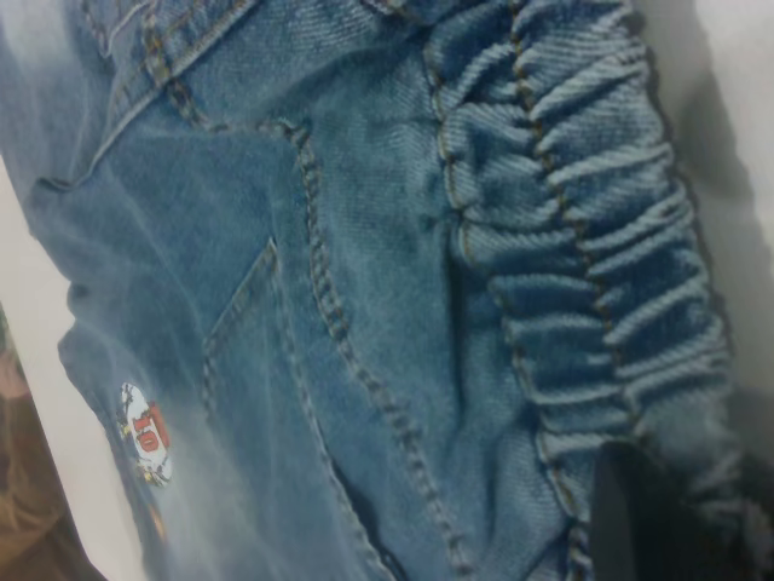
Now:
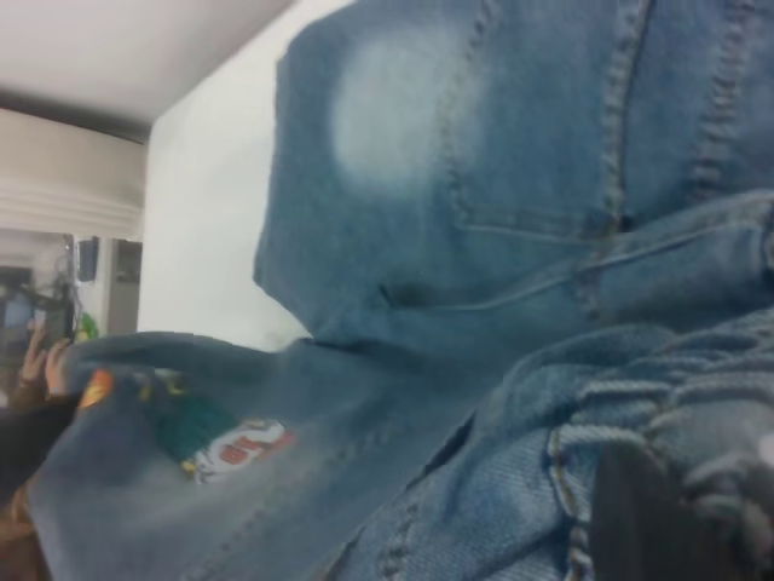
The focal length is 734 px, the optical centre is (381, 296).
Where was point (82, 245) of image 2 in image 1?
out of view
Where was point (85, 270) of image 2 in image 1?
out of view
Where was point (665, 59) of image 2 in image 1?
out of view
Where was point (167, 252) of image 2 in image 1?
out of view
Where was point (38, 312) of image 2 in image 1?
out of view
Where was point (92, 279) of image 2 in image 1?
out of view
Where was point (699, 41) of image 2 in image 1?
out of view
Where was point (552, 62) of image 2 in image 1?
out of view
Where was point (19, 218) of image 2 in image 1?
out of view
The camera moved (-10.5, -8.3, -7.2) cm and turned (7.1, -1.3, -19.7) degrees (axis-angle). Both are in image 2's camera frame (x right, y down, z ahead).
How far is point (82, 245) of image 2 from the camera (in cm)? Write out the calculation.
Match in image 1: out of view, so can't triangulate
Depth: about 176.5 cm
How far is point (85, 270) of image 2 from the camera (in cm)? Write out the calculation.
Match in image 1: out of view, so can't triangulate
Depth: about 178.6 cm
